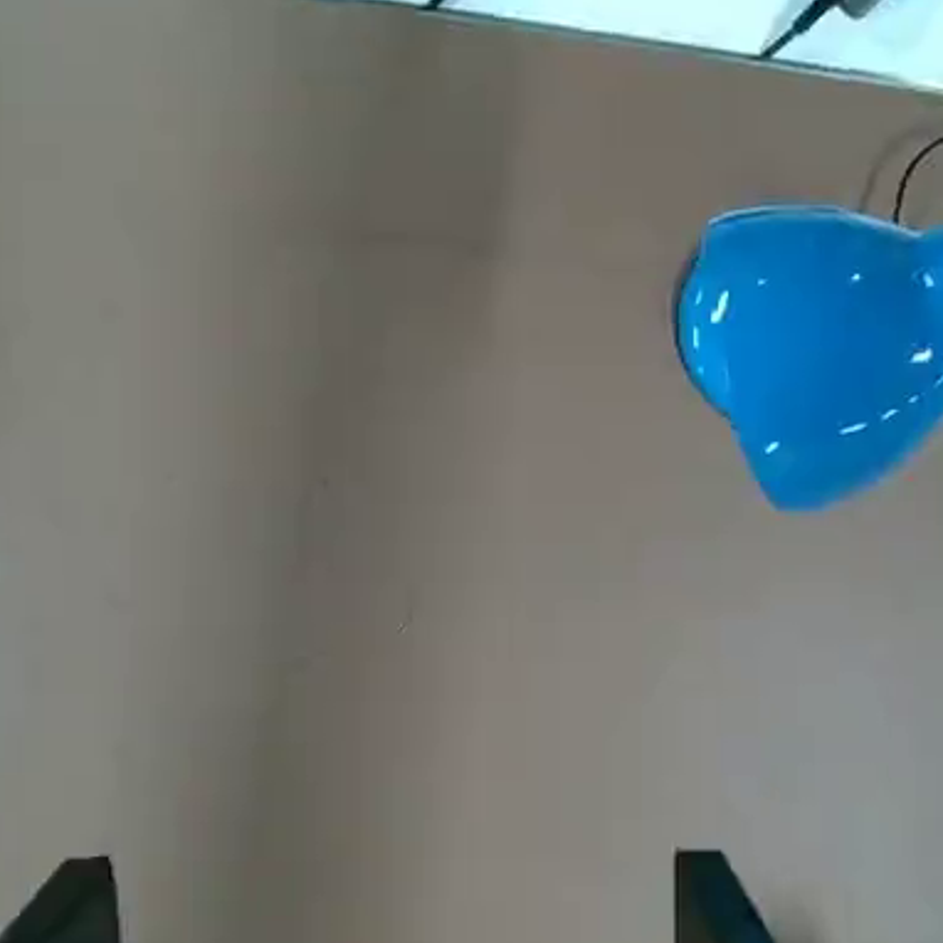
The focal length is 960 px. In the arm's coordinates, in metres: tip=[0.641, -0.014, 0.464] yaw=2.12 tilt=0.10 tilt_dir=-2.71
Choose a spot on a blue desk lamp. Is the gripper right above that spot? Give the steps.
Blue desk lamp: at (926, 334)
Spot straight below the gripper: (438, 600)
Error right in the picture ≈ 0.153 m
Error up in the picture ≈ 0.109 m
Picture right, in the arm's axes = (cos(yaw), sin(yaw)) = (cos(2.12), sin(2.12)) = (-0.522, 0.853)
Picture up, in the arm's axes = (-sin(yaw), cos(yaw)) = (-0.853, -0.522)
Move = error right × picture right + error up × picture up = 0.153 × (-0.522, 0.853) + 0.109 × (-0.853, -0.522) = (-0.173, 0.074) m
Target = tip + move = (0.641, -0.014) + (-0.173, 0.074) = (0.468, 0.060) m
Length of the move = √((-0.173)² + 0.074²) = 0.188 m
Lined up (within 0.02 m)? 0.188 ≥ 0.02, so no
